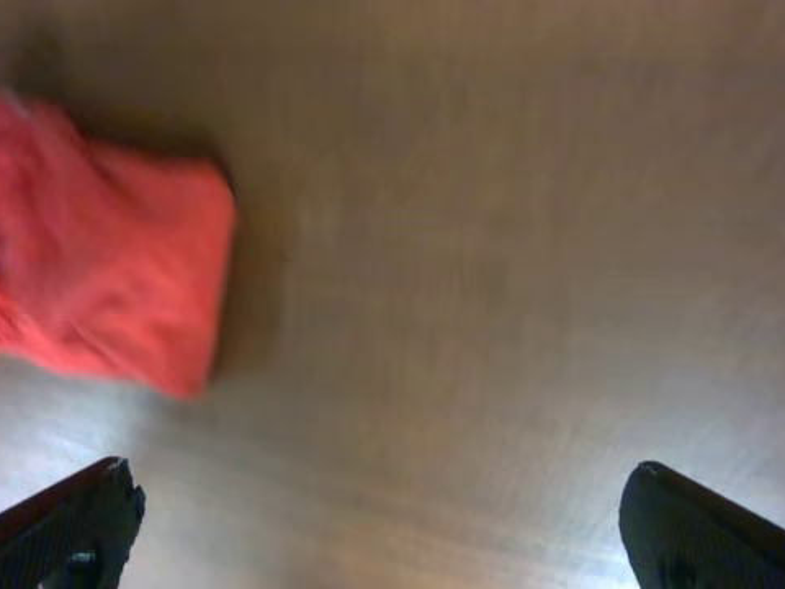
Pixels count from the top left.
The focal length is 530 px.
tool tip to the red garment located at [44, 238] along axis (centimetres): 17.9
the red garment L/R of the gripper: left
